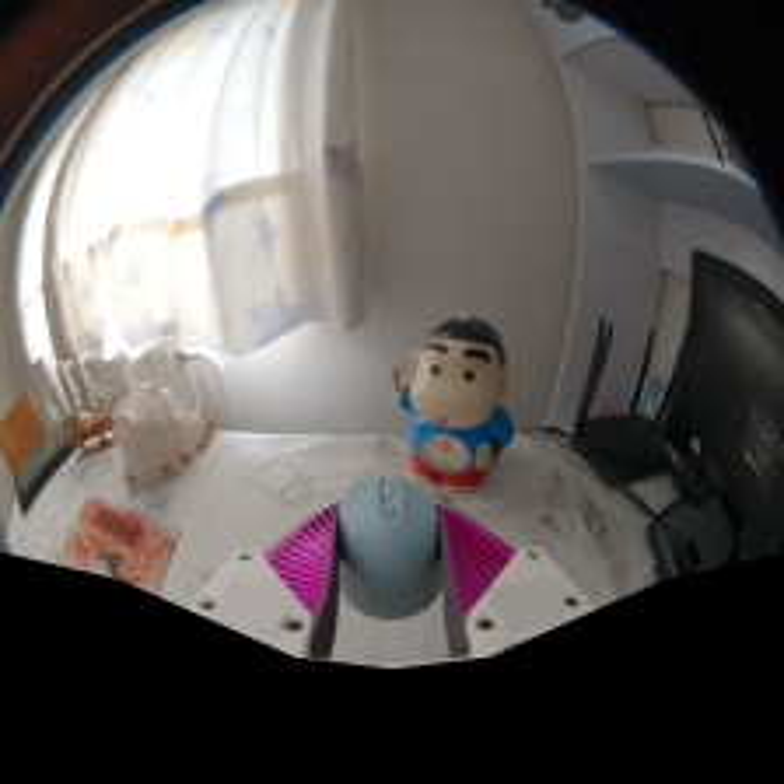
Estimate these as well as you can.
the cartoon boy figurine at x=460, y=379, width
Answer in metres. 0.100 m
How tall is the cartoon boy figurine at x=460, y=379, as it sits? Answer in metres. 0.212 m
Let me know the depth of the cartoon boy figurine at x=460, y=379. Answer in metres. 0.309 m
